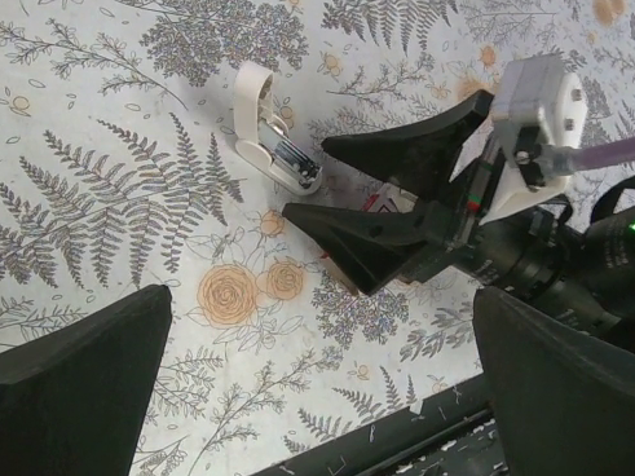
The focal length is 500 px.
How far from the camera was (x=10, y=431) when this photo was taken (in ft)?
0.257

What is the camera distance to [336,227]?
30.4cm

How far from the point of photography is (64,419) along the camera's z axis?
94mm

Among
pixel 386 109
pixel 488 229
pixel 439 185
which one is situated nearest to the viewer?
pixel 488 229

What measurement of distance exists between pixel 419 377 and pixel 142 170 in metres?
0.252

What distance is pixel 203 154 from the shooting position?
324 millimetres

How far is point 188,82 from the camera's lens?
323 mm

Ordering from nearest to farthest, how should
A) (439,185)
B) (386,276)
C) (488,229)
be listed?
(488,229) → (386,276) → (439,185)

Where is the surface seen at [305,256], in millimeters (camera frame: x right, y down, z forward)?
(-8, 13, 352)

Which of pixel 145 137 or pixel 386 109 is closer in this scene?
pixel 145 137

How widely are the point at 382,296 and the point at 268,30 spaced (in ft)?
0.693

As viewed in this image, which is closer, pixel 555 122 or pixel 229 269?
pixel 555 122

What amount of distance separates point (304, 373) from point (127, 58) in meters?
0.230

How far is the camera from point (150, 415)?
291 mm

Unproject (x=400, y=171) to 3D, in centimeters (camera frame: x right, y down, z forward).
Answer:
(5.7, -4.6, 34.3)

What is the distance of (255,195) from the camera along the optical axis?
1.109 feet

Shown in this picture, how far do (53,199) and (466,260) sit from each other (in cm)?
23.3

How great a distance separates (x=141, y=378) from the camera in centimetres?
13.1

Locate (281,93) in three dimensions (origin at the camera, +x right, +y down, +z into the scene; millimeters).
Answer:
(-25, -102, 356)

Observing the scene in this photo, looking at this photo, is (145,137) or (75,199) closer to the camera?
(75,199)

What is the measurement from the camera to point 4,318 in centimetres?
26.1

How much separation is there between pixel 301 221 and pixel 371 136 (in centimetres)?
7.3

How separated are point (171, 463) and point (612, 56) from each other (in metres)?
0.632
